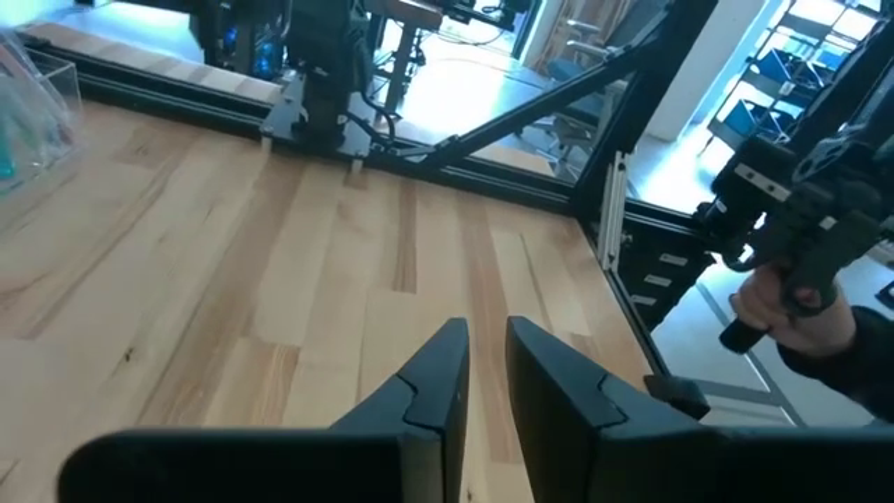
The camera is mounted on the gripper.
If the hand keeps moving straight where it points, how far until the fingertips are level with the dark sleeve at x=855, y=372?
234 millimetres

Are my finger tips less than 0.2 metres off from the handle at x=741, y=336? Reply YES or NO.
NO

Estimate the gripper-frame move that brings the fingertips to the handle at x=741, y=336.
244 millimetres right / 145 millimetres down / 251 millimetres forward

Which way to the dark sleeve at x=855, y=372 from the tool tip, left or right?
right

